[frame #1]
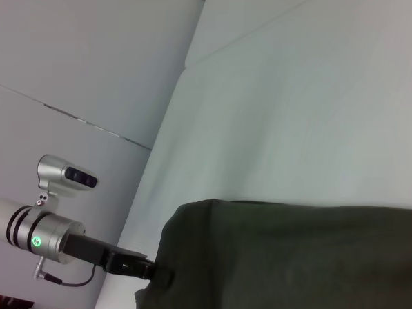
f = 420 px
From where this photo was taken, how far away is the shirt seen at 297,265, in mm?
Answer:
389 millimeters
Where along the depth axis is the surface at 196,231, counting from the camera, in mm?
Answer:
584 millimeters
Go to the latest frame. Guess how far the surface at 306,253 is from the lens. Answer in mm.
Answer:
385 millimeters
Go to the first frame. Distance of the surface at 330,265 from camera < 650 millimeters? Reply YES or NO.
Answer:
YES
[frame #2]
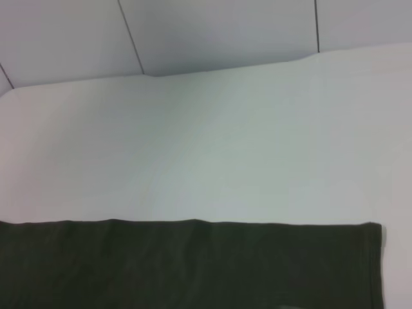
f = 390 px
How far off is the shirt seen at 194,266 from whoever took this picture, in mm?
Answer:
430 millimeters
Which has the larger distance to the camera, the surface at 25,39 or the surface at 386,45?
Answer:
The surface at 25,39
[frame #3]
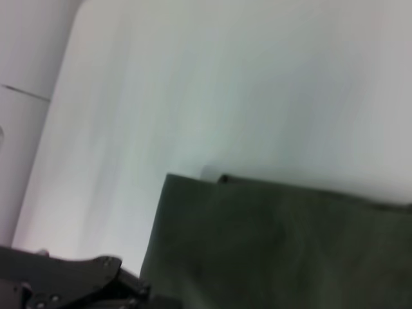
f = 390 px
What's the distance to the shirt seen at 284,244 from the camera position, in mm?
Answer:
291 millimeters
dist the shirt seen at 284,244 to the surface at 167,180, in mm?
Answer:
154 millimeters
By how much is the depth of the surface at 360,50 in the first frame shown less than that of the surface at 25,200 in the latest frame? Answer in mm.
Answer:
265 millimeters
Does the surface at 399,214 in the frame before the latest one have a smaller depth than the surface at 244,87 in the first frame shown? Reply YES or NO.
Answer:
YES
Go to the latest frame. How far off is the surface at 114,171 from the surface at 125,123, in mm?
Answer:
69 millimeters
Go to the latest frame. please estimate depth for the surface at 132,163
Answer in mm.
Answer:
510 millimeters
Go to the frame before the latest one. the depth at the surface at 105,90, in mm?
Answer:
953 millimeters
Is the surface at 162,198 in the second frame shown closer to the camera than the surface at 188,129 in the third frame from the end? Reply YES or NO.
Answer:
YES
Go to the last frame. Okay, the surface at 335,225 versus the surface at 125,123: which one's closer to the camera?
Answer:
The surface at 335,225
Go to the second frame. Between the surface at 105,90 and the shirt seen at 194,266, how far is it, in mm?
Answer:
639 millimeters
